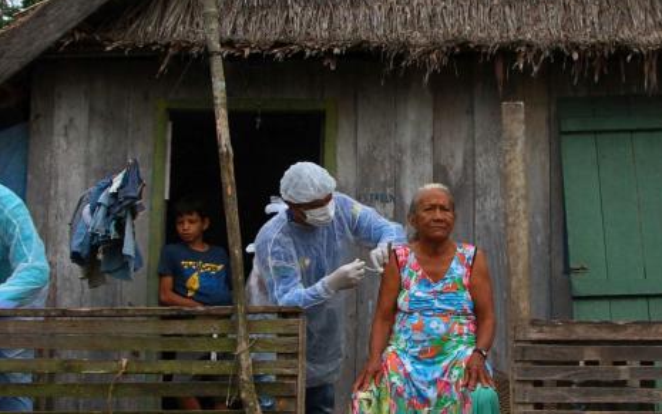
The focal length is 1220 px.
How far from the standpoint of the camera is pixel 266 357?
18.8ft

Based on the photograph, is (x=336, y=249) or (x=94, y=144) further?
(x=94, y=144)

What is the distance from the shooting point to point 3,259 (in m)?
6.27

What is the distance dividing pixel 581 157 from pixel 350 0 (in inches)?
63.4

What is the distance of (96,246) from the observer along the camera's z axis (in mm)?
6511

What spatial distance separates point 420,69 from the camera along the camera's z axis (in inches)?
280

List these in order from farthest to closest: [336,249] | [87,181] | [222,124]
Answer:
1. [87,181]
2. [336,249]
3. [222,124]

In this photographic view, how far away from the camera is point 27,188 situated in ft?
24.3

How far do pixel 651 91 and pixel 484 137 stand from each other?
1.01 m

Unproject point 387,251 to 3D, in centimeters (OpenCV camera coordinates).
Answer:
(26, 20, 560)

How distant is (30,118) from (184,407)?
1992mm

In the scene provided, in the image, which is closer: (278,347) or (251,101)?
(278,347)

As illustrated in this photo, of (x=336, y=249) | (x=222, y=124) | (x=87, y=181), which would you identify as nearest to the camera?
(x=222, y=124)

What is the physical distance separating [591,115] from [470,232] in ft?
3.22

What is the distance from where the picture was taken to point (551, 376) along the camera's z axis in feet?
17.1

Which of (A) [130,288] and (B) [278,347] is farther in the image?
(A) [130,288]

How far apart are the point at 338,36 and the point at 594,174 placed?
5.44 feet

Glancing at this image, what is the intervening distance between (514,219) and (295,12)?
243cm

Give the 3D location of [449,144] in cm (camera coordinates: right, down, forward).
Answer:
(70, -37, 716)

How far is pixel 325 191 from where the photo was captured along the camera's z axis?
5.83 m

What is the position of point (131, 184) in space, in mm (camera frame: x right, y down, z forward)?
(-1055, -120, 6612)

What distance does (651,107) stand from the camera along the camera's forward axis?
701cm

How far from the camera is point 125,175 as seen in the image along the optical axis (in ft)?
21.6
